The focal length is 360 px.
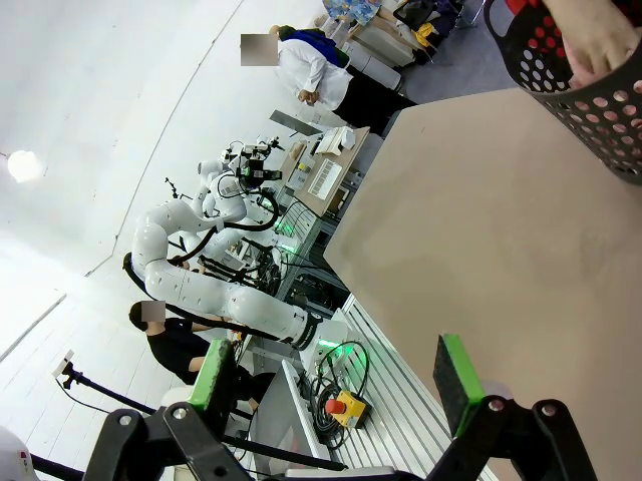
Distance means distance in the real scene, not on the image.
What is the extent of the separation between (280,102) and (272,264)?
2038 millimetres

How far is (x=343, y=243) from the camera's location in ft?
3.78

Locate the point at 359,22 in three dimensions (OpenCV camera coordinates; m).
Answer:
(0.380, -2.271, 3.188)

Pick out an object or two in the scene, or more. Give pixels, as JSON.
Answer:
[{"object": "basket", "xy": [587, 84]}]

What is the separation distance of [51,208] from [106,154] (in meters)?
0.98

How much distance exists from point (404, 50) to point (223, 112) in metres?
2.11

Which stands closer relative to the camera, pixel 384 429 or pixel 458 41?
pixel 384 429

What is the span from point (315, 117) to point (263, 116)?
0.57 metres

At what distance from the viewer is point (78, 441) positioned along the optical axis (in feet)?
5.62

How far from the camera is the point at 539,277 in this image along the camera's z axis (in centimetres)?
44.5

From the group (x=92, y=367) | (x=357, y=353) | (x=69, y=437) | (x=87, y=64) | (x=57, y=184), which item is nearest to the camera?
(x=357, y=353)

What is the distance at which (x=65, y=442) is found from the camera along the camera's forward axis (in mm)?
1633

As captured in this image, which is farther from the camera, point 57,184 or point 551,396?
point 57,184

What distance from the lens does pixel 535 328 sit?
41.6cm

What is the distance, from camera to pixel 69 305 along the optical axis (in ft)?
9.53

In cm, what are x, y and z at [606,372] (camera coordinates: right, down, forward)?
(31.1, 13.7, 29.4)

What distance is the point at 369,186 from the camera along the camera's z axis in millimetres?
1159

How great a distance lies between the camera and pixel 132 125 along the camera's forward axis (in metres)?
3.37
